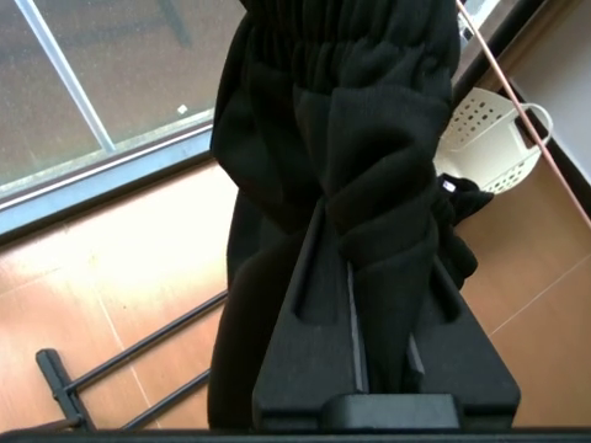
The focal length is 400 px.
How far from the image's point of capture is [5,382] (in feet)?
3.548

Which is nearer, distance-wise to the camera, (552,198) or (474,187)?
(474,187)

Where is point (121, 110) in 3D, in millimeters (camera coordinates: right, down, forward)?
(-468, -302, 1122)

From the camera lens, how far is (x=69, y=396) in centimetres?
105.4

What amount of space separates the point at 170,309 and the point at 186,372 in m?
0.184

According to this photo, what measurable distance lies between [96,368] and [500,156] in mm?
1368

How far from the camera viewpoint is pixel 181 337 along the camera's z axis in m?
1.168

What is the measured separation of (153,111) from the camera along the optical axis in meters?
1.190

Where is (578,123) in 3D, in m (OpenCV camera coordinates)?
(1.140, -0.397, 1.509)

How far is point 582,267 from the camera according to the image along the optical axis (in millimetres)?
1428

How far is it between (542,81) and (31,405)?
6.680 ft

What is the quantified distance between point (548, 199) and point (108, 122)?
159.6cm

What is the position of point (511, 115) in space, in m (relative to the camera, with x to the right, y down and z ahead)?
(0.694, -0.343, 1.225)

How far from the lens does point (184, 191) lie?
1.339 meters

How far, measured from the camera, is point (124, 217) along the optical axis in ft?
4.212

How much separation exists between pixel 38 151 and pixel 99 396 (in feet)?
2.187

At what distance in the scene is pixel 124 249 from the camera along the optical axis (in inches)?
49.08

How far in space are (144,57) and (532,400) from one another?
1509mm

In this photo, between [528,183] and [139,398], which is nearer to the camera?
[139,398]

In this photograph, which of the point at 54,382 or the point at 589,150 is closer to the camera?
the point at 54,382

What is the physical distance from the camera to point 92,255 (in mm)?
1230
